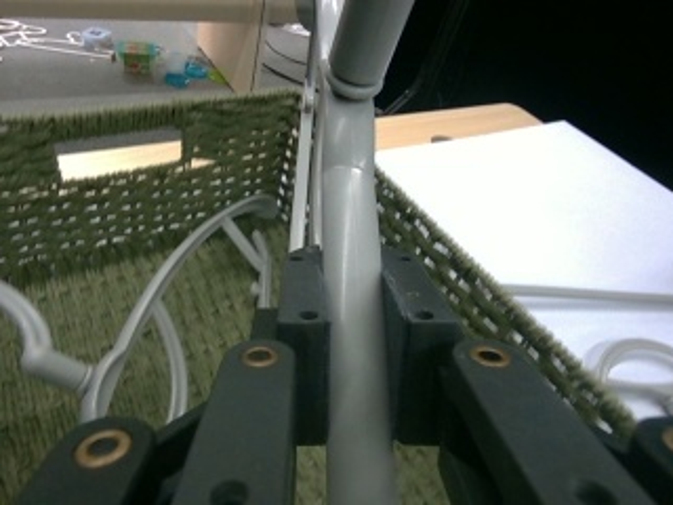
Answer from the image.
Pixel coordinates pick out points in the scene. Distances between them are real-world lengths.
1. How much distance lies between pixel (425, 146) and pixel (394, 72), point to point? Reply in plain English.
The vector from pixel (425, 146) to pixel (394, 72) has a length of 1144 millimeters.
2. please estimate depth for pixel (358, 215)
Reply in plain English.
The estimated depth of pixel (358, 215) from the camera is 111 millimeters.
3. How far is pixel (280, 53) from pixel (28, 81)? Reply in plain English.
The segment joining pixel (280, 53) and pixel (28, 81) has a length of 1054 millimeters.
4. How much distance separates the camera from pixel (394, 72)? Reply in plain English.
In camera coordinates, pixel (394, 72) has a depth of 1604 millimeters.
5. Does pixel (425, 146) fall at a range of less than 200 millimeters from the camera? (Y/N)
N.
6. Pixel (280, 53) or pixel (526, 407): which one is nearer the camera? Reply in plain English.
Between pixel (280, 53) and pixel (526, 407), the lens is nearest to pixel (526, 407).
